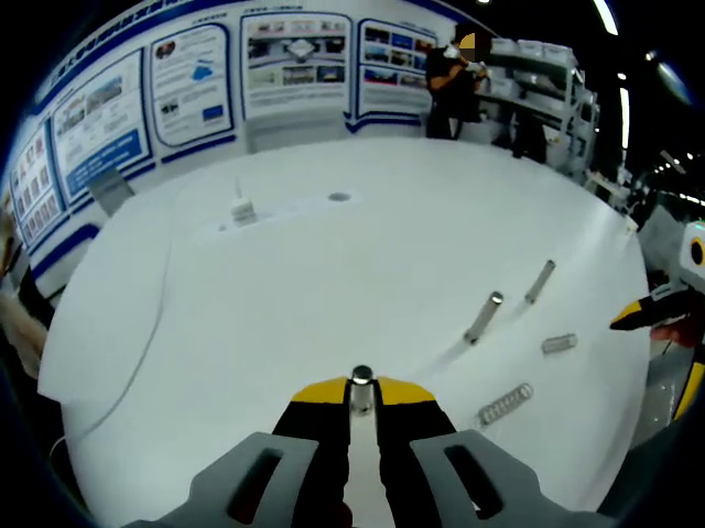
Say which is more distant from the camera: the stiff pin located at (362, 381) or pixel (377, 301).
=> The more distant is pixel (377, 301).
If I'm looking through this camera, how far away is pixel (246, 309)? (Unit: cm)
=> Its depth is about 21.6 cm.
What's the additional depth of pixel (318, 206) compared with pixel (182, 364)? (Unit: cm)
=> by 22.4 cm
